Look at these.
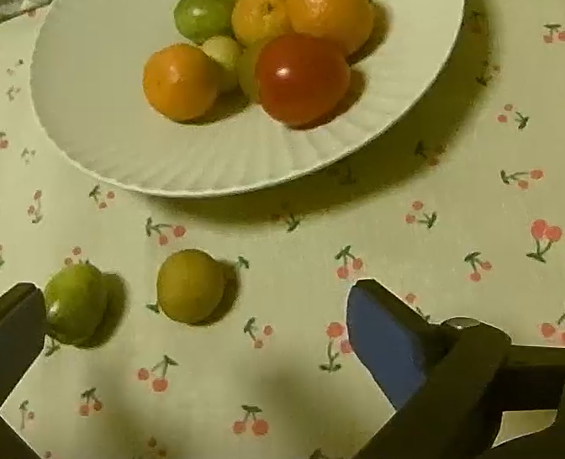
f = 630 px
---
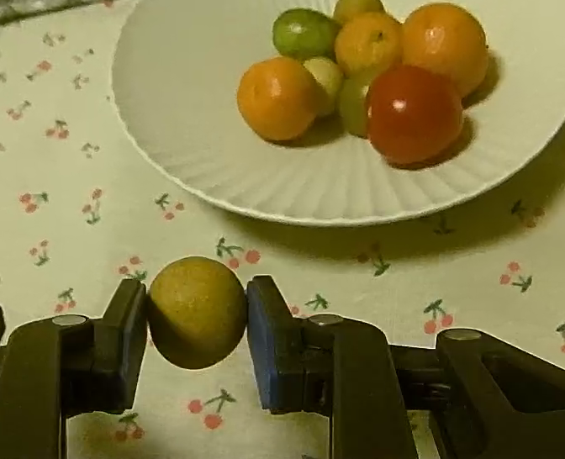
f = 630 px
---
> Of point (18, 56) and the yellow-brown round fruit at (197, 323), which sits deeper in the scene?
It would be point (18, 56).
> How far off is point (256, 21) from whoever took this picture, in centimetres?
The depth is 31 cm.
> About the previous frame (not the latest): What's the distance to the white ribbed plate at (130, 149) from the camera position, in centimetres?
About 26 cm.
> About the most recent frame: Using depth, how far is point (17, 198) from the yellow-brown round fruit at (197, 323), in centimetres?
About 21 cm apart.
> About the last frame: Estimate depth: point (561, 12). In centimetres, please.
It's roughly 25 cm from the lens.
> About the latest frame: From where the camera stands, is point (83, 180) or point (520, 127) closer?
That's point (520, 127).
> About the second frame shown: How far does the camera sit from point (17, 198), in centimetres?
It's about 30 cm away.
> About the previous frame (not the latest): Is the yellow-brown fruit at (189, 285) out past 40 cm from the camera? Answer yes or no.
no
